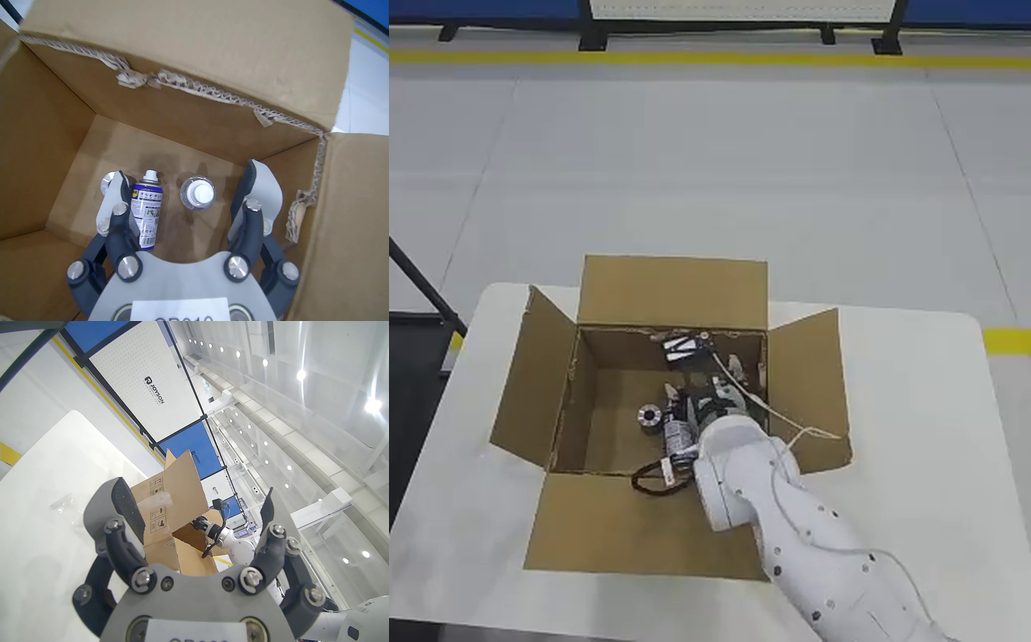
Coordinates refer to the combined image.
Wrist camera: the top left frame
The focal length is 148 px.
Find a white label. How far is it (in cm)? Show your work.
Position in the image: (181, 310)
Edges: (131, 308), (228, 308)
Span in the image = 228 - 131 = 97 px
Physical span ≈ 3.2 cm
Depth = focal length × physical span / span in the image = 148 × 3.2 / 97 = 4.9 cm
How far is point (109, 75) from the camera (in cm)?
13.5
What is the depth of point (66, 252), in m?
0.201
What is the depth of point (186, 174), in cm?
25.7
